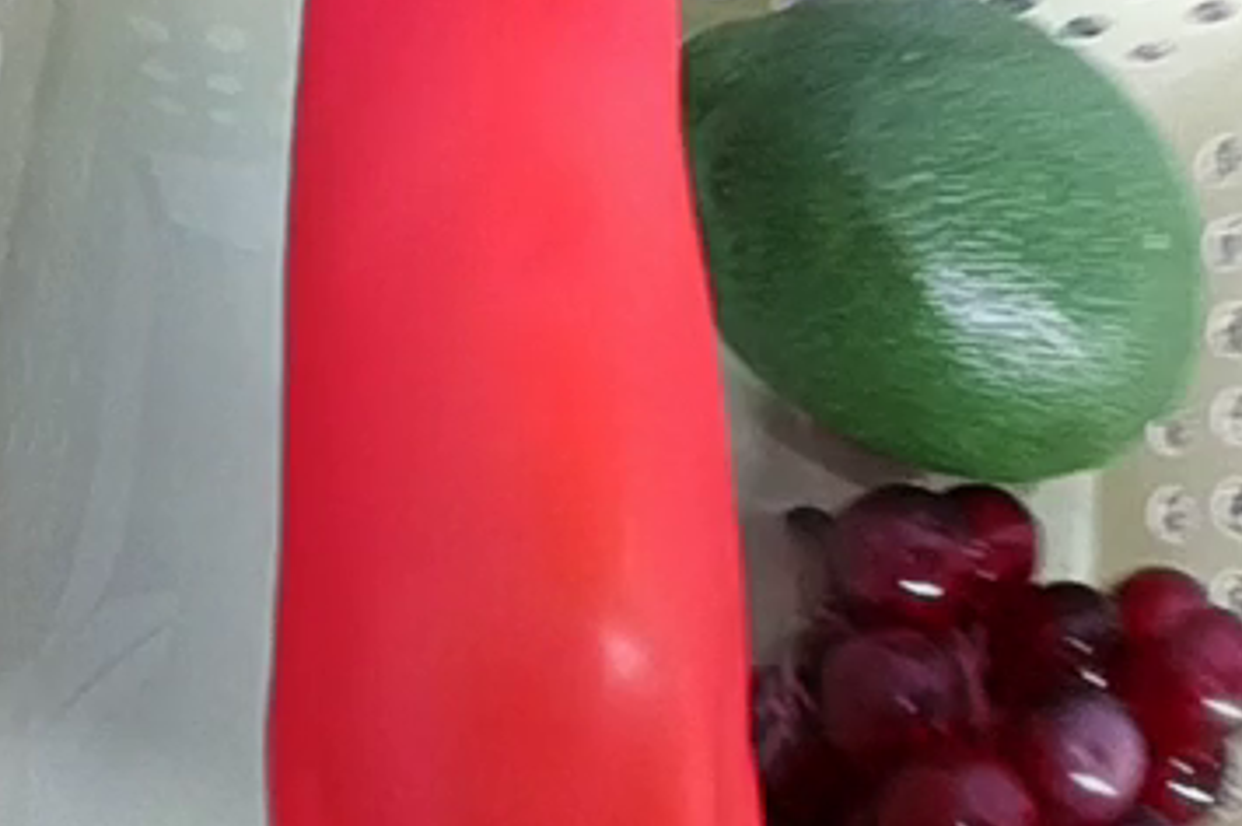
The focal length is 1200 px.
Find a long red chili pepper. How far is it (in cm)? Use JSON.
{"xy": [516, 796], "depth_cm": 6.6}
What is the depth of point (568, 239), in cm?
6.8
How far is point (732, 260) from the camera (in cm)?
15.0
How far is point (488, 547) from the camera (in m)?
0.067
